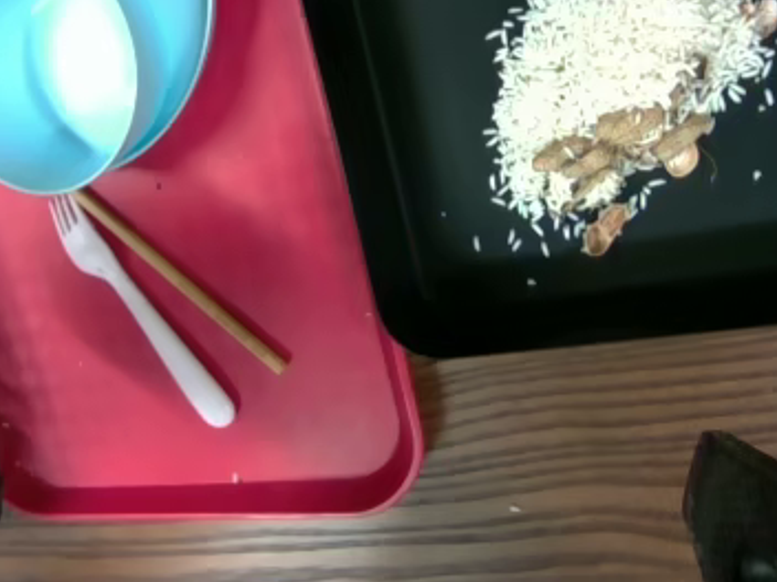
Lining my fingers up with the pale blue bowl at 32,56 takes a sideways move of 6.6 inches to the left.
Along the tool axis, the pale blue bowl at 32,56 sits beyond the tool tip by 12.1 inches.
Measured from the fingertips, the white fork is 13.0 inches away.
